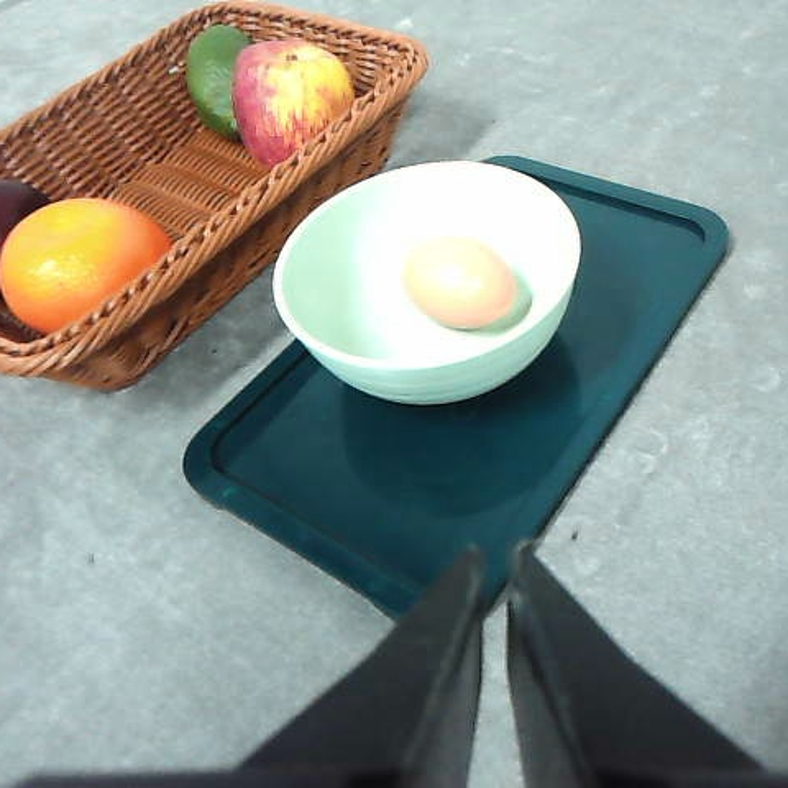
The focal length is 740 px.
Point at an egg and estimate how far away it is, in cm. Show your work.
Pixel: (462, 284)
Endpoints: (402, 280), (520, 285)
Size in pixels = √((520 - 402)² + (285 - 280)²) = 118 px
Real size ≈ 5.7 cm
Distance from the camera = focal length · real size / size in pixels = 740 · 5.7 / 118 = 35.7 cm
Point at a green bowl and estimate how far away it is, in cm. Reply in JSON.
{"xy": [365, 322], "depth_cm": 36.1}
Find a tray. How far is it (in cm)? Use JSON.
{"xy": [447, 475], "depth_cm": 32.1}
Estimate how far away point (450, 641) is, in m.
0.09
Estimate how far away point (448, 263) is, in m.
0.35
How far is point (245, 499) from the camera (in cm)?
31.9
